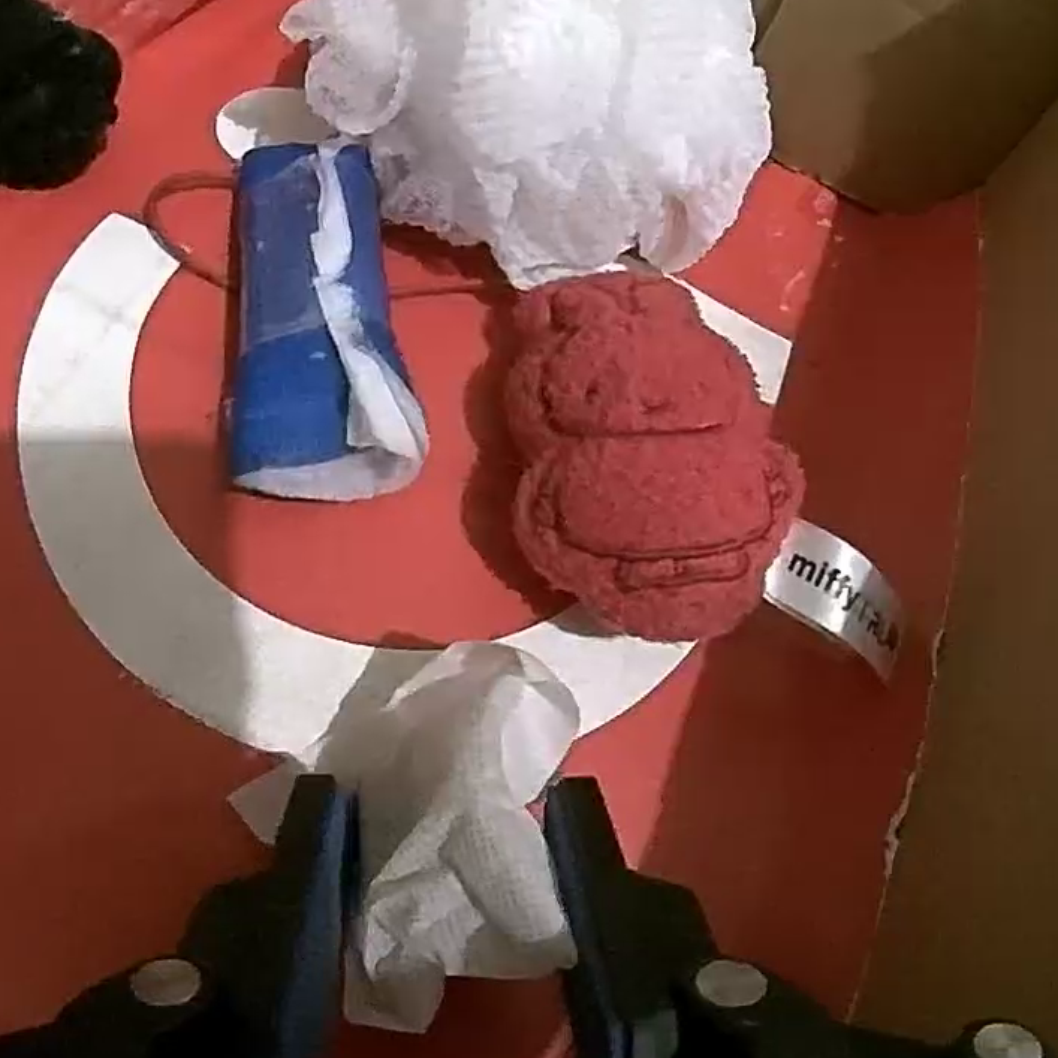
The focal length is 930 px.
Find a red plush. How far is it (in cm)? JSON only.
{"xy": [635, 472], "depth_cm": 12.9}
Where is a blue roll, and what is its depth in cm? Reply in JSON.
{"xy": [306, 337], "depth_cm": 14.2}
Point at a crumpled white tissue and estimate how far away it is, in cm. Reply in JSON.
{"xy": [463, 801], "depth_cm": 10.0}
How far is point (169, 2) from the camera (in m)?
0.178
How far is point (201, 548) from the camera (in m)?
0.143
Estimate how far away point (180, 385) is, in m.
0.153
